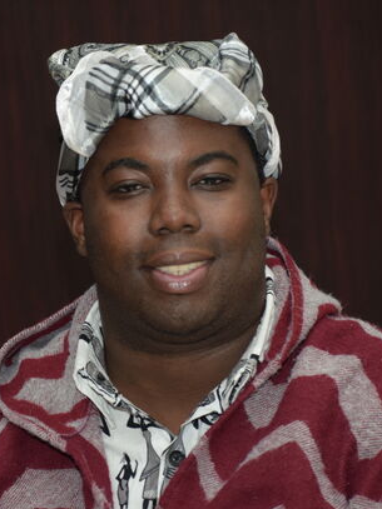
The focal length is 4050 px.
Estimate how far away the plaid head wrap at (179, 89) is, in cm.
337.0
